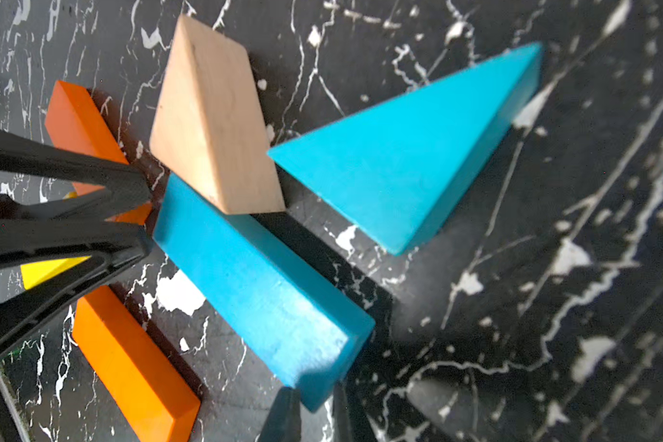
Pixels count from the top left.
Can you confirm the teal triangle lies to the right of the end effector? (Y/N) Y.
What is the fingertip distance to the orange block at pixel column 159, row 403 (centimetres)? Reply in plain English. Right now, the orange block at pixel column 159, row 403 is 8.2 cm from the gripper tips.
Up-down offset from the TCP line to the teal triangle, per the wrist camera (centimetres)? Reply in plain English. On the wrist cam picture, the teal triangle is away from where the fingers aim, vertically, by 6.9 cm up.
